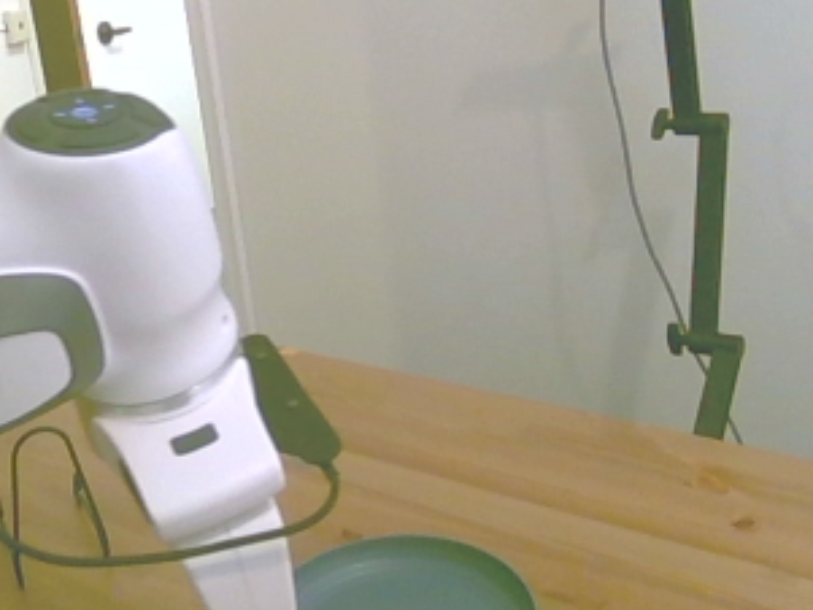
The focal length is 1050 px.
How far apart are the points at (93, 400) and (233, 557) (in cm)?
9.7
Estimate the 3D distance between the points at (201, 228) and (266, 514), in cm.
13.6
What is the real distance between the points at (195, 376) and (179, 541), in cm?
7.4
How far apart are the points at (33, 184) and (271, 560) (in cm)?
20.3
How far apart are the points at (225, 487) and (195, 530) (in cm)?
2.4
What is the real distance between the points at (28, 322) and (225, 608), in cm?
16.7
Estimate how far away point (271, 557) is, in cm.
48.2
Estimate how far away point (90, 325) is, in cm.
44.5
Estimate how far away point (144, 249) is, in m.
0.447
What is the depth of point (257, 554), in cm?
47.9
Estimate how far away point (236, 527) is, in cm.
47.9
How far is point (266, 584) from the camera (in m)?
0.485
